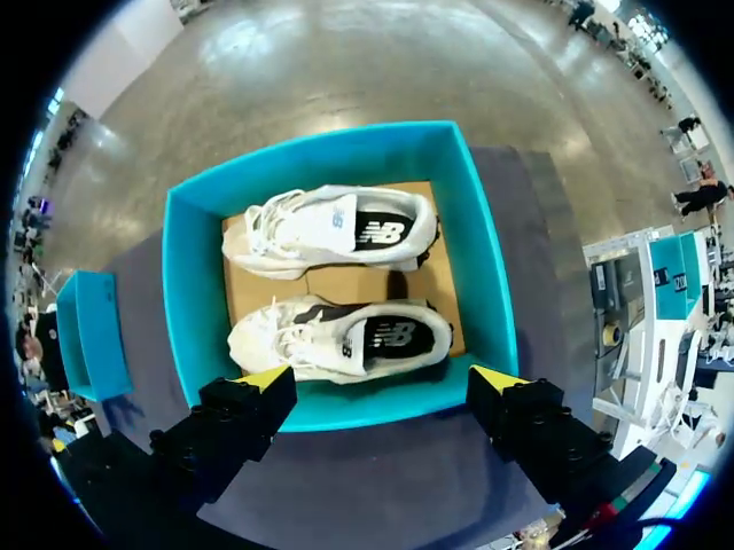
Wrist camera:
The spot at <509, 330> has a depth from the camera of 21.0 cm.
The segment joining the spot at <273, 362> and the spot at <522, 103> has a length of 223.6 cm.
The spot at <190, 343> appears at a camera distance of 22.1 cm.
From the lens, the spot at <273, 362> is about 24.9 cm away.
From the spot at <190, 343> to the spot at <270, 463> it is 27.4 cm.
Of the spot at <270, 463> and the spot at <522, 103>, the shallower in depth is the spot at <270, 463>.
